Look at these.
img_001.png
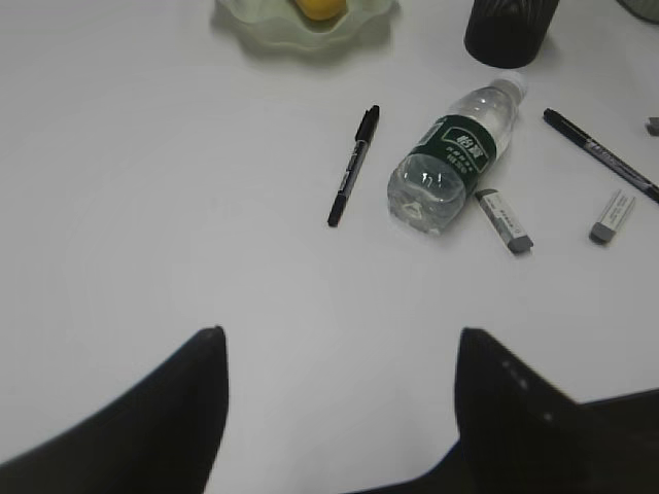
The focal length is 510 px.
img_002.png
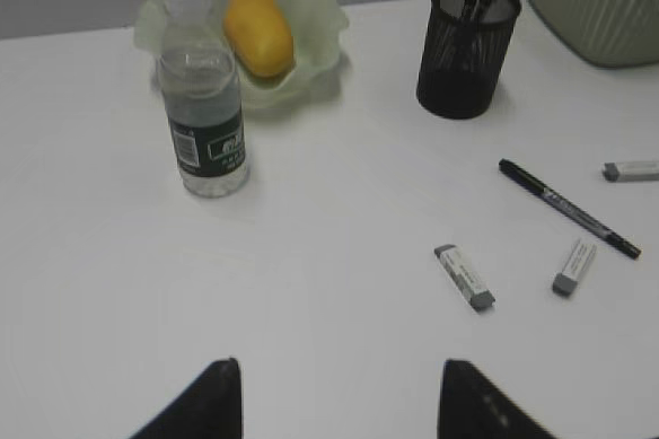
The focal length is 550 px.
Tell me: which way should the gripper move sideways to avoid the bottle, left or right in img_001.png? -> Left.
